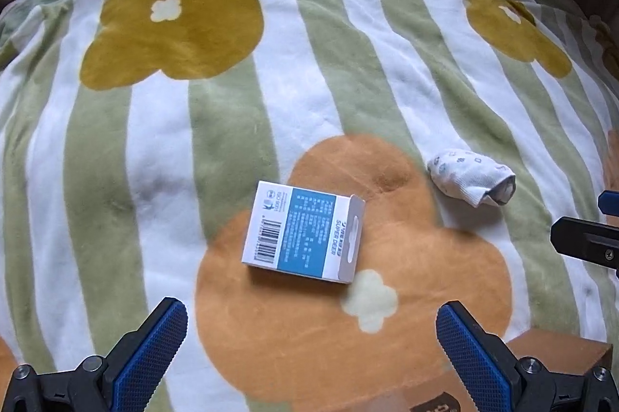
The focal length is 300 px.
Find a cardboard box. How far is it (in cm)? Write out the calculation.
Location: (300, 230)
Edges: (296, 274), (310, 190)
Size in the image = sqrt((310 - 296)^2 + (274 - 190)^2) = 85 px
True size ≈ 6.4 cm
Distance from the camera = focal length * true size / size in the image = 300 * 6.4 / 85 = 22.6 cm
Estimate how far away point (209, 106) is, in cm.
26.0
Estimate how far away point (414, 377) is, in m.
0.219
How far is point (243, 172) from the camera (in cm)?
25.3
